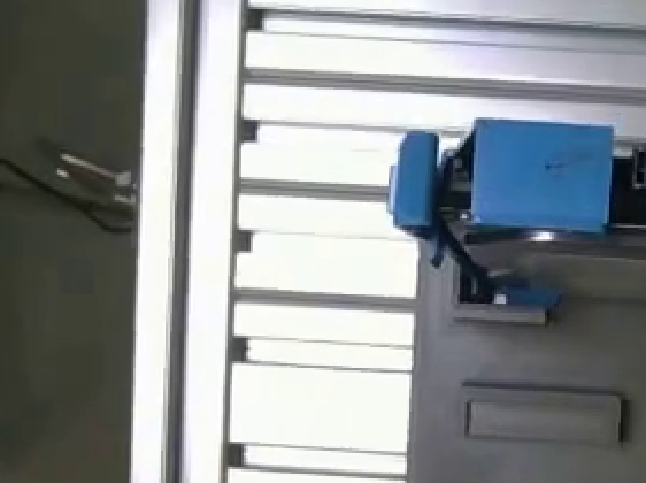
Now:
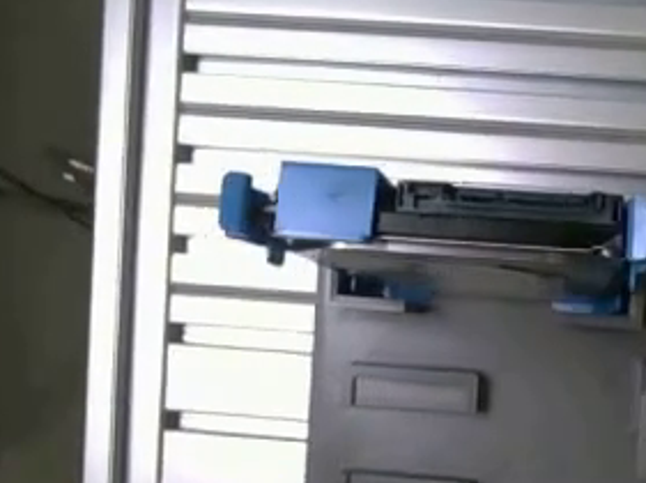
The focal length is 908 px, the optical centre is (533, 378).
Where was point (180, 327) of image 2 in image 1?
[244, 342]
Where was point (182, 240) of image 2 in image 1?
[247, 236]
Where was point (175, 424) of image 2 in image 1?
[239, 459]
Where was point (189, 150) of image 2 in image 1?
[254, 127]
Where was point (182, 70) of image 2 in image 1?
[247, 29]
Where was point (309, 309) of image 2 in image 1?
[407, 318]
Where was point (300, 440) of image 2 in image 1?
[396, 477]
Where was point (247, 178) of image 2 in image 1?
[436, 141]
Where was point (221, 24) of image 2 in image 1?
out of view
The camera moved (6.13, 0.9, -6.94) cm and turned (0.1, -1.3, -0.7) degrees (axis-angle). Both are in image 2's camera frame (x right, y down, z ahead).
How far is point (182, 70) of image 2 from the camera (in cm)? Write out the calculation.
In image 1: (247, 29)
Lens distortion: small
Corrected for the turn = (247, 29) rotated by (-0.1, 1.3, 0.7) degrees = (274, 30)
Disparity in x = 274 − 182 = 92 px
Pixels from centre = 274 − 533 = -259 px
Depth = (focal length × move right − pixels from centre × move ahead) ÷ disparity = (908 × 6.13 − (-259) × (-6.94)) ÷ 92 = (5566.04 − 1797.46) ÷ 92 = 3768.58 ÷ 92 = 41.0 cm
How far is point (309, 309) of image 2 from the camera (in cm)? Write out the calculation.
In image 1: (407, 318)
Lens distortion: small
Corrected for the turn = (407, 318) rotated by (-0.1, 1.3, 0.7) degrees = (429, 318)
Disparity in x = 429 − 309 = 120 px
Pixels from centre = 429 − 533 = -104 px
Depth = (focal length × move right − pixels from centre × move ahead) ÷ disparity = (908 × 6.13 − (-104) × (-6.94)) ÷ 120 = (5566.04 − 721.76) ÷ 120 = 4844.28 ÷ 120 = 40.4 cm
